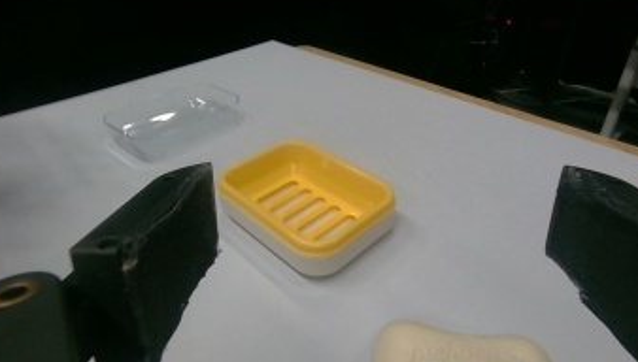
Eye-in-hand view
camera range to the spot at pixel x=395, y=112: 50.3cm
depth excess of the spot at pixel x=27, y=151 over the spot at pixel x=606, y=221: 39.3cm
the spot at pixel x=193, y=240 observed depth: 7.9cm
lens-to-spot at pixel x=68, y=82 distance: 64.4cm
